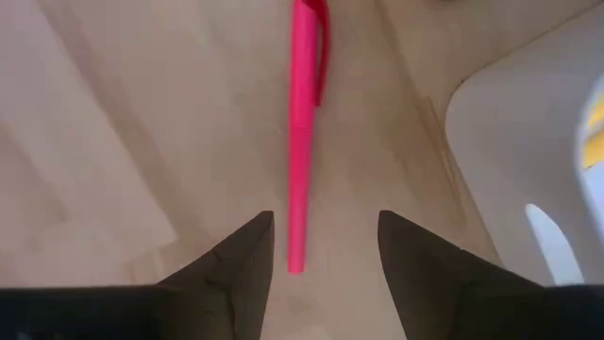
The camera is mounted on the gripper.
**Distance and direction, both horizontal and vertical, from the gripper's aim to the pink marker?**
left by 0.5 centimeters; up by 7.3 centimeters

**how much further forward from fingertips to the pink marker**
roughly 4.8 centimeters

